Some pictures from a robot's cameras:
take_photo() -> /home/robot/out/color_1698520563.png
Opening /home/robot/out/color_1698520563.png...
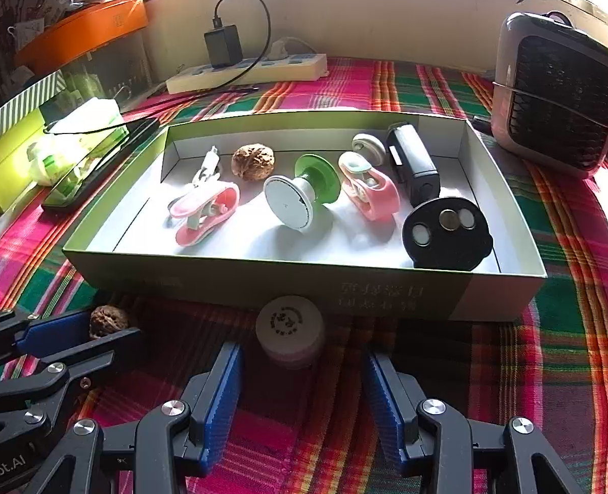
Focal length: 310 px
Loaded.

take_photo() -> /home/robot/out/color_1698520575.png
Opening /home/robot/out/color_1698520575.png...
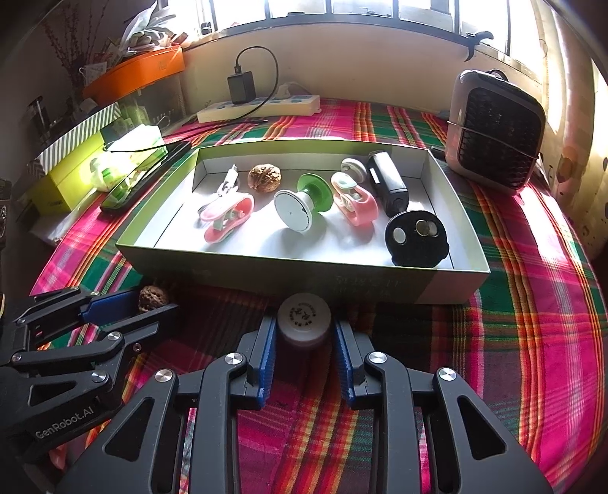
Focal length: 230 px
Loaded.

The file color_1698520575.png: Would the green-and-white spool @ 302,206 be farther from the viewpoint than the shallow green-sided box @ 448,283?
Yes.
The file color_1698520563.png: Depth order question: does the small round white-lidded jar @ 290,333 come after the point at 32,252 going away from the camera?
No.
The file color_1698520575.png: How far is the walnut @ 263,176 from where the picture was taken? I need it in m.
0.193 m.
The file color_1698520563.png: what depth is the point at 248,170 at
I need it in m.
0.206 m.
